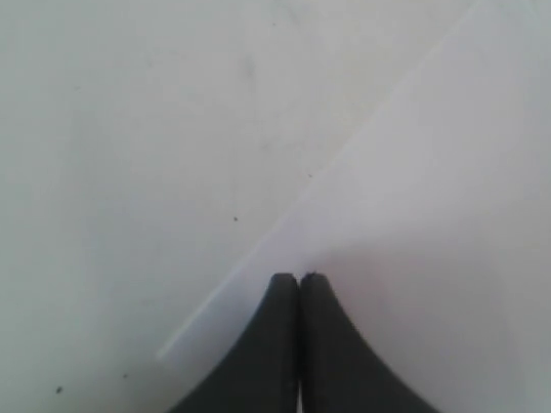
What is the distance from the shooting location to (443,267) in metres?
0.15

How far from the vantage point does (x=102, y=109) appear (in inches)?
4.58

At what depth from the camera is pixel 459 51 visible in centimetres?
17.3

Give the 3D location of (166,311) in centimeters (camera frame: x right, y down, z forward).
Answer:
(-2.4, 2.3, 11.4)

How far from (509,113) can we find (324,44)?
7.7 cm

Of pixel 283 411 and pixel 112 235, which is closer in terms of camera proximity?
pixel 283 411

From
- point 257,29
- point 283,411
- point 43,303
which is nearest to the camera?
point 283,411

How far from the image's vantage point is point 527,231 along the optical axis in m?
0.17

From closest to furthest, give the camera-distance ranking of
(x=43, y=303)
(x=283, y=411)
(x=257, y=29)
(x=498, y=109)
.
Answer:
(x=283, y=411) → (x=43, y=303) → (x=257, y=29) → (x=498, y=109)

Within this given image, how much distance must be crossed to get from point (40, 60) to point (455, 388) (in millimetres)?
136

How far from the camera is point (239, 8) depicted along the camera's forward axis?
0.14 m

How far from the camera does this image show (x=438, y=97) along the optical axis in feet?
0.54

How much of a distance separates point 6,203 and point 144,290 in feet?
0.11

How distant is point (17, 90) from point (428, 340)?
12.1 cm

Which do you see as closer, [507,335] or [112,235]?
[112,235]

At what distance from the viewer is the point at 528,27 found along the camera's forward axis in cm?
19.3

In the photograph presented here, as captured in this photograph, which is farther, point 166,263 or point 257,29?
point 257,29

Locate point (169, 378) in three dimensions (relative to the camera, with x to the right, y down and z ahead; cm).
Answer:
(-2.3, 3.7, 11.2)

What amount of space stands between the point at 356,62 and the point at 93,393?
112 mm

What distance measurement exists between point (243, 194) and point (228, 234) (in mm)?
11

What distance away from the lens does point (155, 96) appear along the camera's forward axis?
122mm

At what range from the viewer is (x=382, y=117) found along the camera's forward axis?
15.2 centimetres

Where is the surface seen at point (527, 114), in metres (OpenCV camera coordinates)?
(0.093, -0.034, 0.183)
